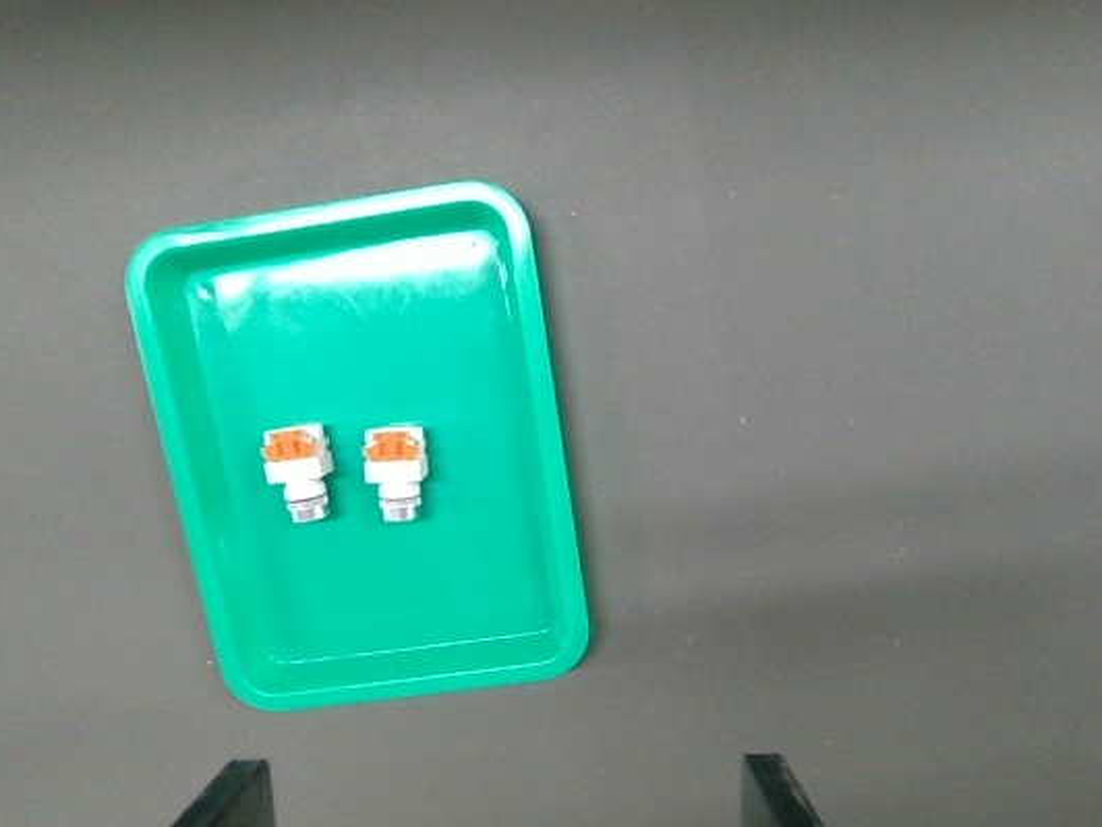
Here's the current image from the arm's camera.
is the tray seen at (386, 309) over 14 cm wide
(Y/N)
Y
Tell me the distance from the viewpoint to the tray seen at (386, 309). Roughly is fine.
I'd say 53 cm.
